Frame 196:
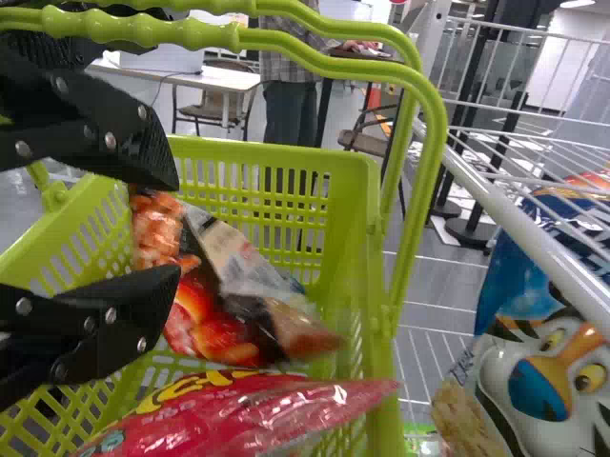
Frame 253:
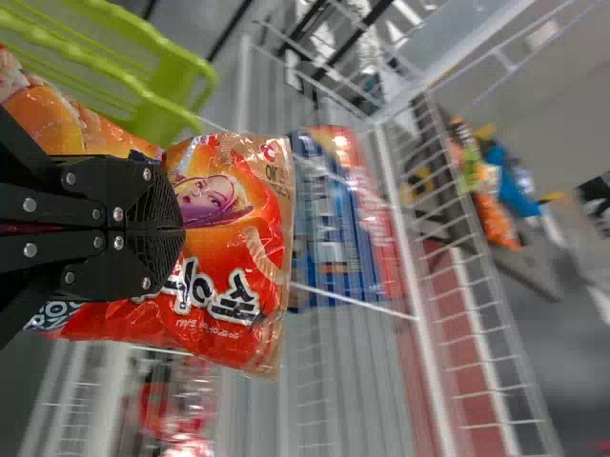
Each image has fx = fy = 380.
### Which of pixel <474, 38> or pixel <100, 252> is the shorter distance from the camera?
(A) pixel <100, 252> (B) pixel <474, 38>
(A) pixel <100, 252>

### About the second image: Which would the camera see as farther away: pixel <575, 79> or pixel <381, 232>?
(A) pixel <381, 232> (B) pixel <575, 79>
(B) pixel <575, 79>

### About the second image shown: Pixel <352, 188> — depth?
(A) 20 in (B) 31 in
(A) 20 in

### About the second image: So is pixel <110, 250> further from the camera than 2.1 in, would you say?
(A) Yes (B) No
(A) Yes

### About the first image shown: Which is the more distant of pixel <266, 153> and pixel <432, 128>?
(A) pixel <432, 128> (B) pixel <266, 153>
(B) pixel <266, 153>

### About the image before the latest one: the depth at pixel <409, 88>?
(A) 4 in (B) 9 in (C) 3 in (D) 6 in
(D) 6 in

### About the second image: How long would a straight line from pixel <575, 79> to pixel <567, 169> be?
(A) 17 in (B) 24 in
(B) 24 in

